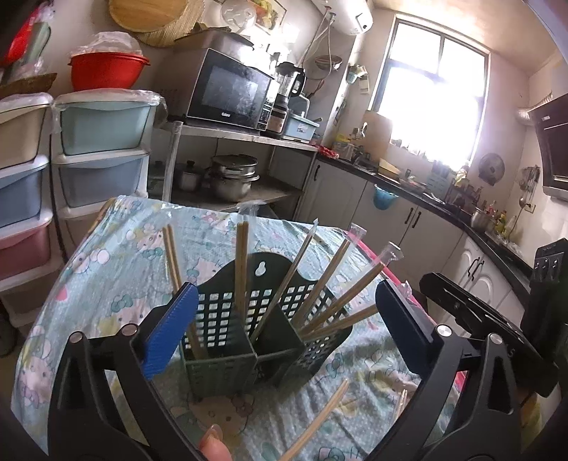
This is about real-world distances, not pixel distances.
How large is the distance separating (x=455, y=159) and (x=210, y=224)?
214.6 cm

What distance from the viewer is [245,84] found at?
0.734m

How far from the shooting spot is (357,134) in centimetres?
156.0

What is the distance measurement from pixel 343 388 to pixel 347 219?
55.83 inches

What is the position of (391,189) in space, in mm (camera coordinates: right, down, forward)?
(738, -247, 1350)

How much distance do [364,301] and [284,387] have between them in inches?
10.74

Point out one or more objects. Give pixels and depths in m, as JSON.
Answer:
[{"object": "dark green perforated utensil holder", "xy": [227, 340], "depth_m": 0.233}, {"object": "cartoon-print tablecloth", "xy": [117, 270], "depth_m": 0.296}]

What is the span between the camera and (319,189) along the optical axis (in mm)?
1628

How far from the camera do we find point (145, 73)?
61.6 centimetres

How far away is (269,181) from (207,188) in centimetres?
66.5

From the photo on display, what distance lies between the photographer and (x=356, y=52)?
1.483 m

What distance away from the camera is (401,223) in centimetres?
137.2

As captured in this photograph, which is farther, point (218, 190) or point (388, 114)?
point (388, 114)

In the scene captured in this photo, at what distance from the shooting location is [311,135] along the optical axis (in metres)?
1.483

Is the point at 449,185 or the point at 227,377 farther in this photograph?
the point at 449,185

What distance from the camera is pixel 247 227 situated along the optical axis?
0.603ft

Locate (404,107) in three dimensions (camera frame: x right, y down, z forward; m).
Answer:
(1.185, -1.153, 1.667)

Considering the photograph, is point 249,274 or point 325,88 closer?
point 249,274
